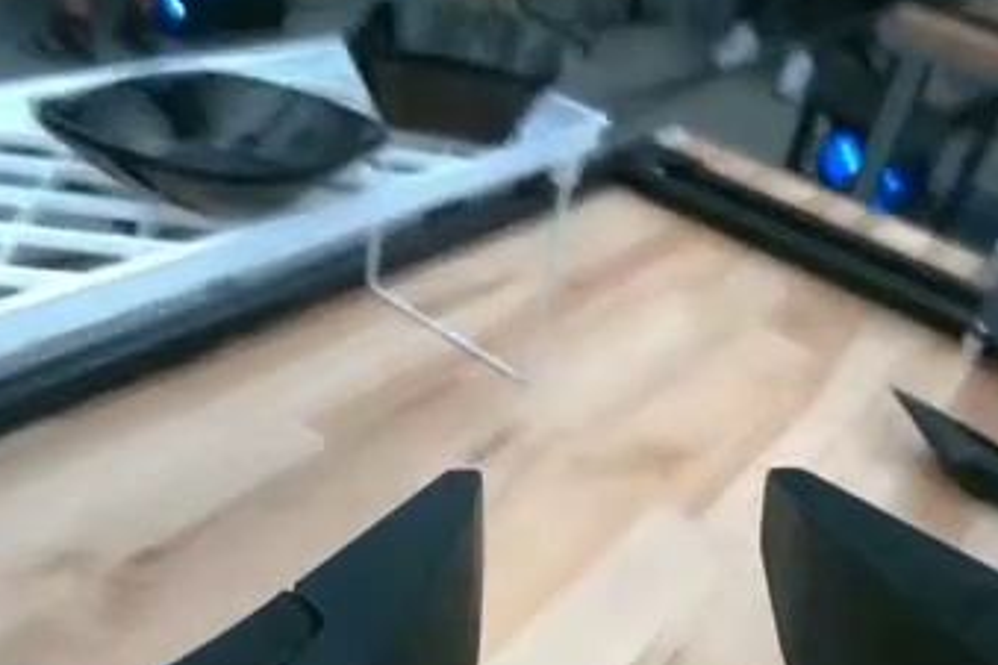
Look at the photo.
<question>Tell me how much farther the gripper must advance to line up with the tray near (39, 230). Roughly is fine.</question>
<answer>20 cm</answer>
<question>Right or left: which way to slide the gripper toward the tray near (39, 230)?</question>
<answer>left</answer>
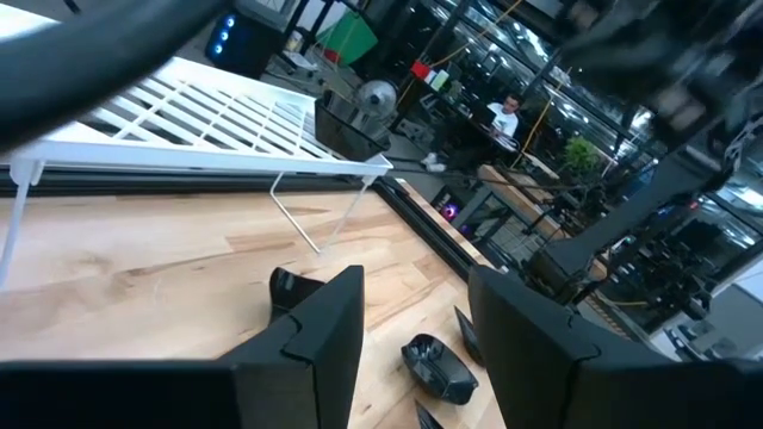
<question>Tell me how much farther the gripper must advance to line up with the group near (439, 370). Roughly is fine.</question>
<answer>25 cm</answer>
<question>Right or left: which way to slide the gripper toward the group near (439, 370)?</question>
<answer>right</answer>
